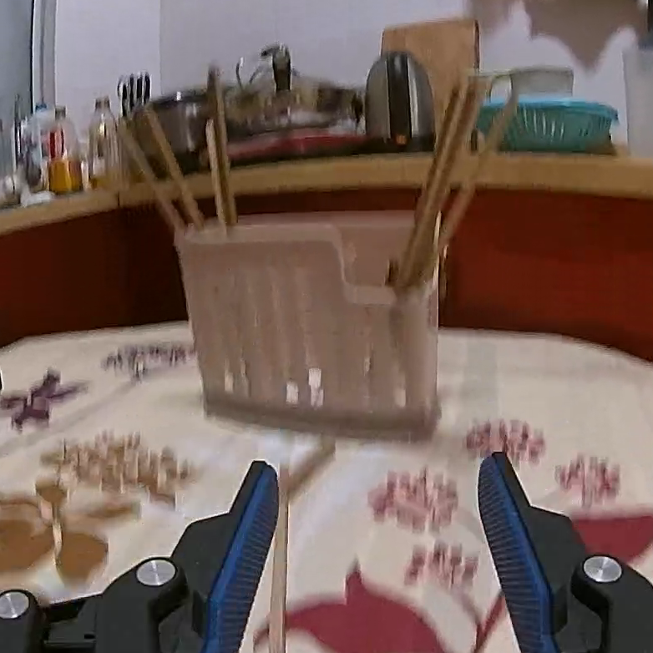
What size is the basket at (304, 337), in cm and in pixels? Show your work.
Actual span ~ 14.8 cm
Edges: (305, 216), (310, 431)
Apparent span = sqrt((310 - 305)**2 + (431 - 216)**2) = 215 px
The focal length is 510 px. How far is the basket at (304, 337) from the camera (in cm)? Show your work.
Depth = focal length * actual span / apparent span = 510 * 14.8 / 215 = 35.1 cm
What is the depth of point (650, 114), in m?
0.734
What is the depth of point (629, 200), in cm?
52.7
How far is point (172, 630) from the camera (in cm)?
6.3
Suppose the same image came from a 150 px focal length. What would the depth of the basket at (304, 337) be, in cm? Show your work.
Depth = focal length * actual span / apparent span = 150 * 14.8 / 215 = 10.3 cm
